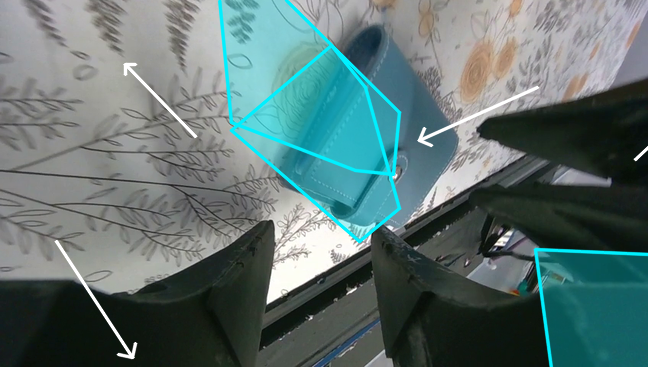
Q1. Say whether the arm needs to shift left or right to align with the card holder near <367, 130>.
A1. Right

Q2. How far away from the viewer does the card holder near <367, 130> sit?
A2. 14.4 centimeters

